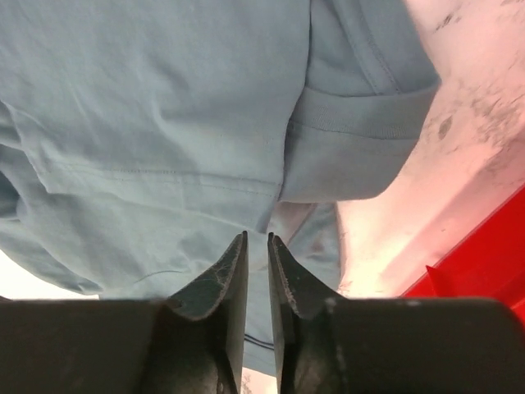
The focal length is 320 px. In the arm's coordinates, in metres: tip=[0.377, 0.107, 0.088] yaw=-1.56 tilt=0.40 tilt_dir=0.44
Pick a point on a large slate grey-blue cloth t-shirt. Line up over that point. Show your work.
Large slate grey-blue cloth t-shirt: pixel (170, 126)
Going straight down, the gripper lands at: (273, 186)
Error right in the picture ~ -0.069 m
Error up in the picture ~ 0.032 m
Picture right, in the arm's axes = (cos(yaw), sin(yaw)) = (cos(-1.56), sin(-1.56)) = (0.011, -1.000)
Picture up, in the arm's axes = (-sin(yaw), cos(yaw)) = (1.000, 0.011)
Move = error right * picture right + error up * picture up = -0.069 * (0.011, -1.000) + 0.032 * (1.000, 0.011) = (0.031, 0.069) m
Target = tip + move = (0.377, 0.107) + (0.031, 0.069) = (0.408, 0.176) m
Length of the move = sqrt(0.031**2 + 0.069**2) = 0.076 m
Lined up already (within 0.02 m)? 0.076 >= 0.02, so no
